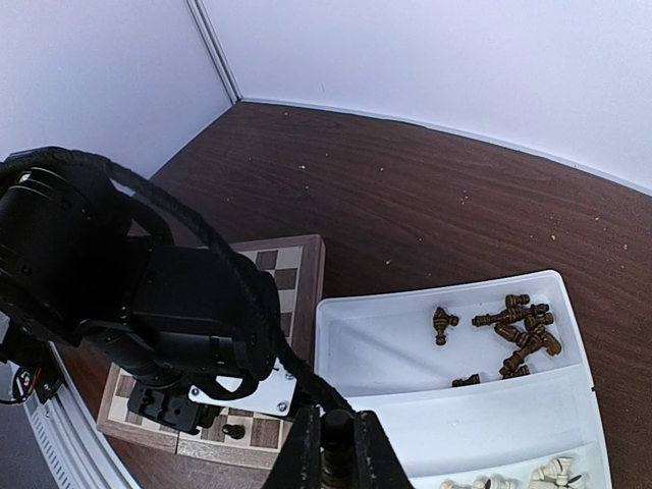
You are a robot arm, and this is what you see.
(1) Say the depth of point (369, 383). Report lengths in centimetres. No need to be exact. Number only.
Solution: 33
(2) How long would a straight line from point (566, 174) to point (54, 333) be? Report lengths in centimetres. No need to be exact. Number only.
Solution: 61
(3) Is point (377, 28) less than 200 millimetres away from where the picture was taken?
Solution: No
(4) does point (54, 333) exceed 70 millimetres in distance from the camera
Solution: Yes
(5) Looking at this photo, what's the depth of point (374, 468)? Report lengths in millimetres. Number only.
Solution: 63
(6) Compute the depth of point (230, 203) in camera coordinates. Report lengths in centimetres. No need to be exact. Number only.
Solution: 57
